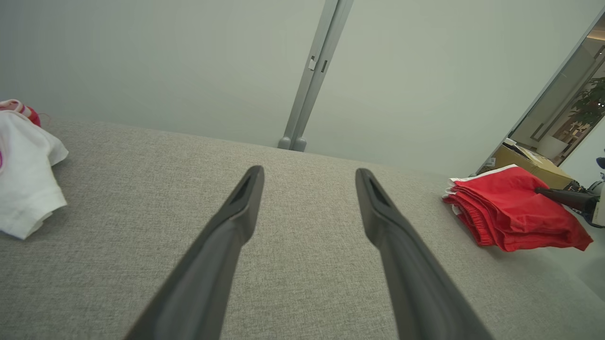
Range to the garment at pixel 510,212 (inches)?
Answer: 13.3 in
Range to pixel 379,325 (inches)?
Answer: 7.6 in
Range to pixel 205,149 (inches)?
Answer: 13.0 in
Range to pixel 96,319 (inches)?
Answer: 5.3 in
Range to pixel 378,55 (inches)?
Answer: 26.5 in
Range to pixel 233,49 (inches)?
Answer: 22.0 in
